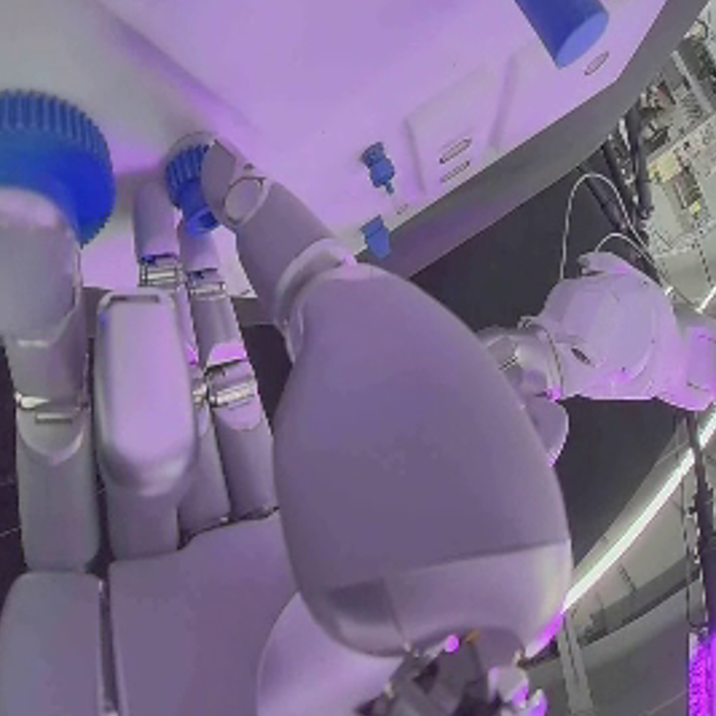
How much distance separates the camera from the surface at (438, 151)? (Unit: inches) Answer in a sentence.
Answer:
The camera sees the surface at (438, 151) at a depth of 8.1 inches.
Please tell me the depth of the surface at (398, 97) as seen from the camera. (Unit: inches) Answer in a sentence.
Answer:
The camera sees the surface at (398, 97) at a depth of 5.8 inches.
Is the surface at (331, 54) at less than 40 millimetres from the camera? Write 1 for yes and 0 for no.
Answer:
0
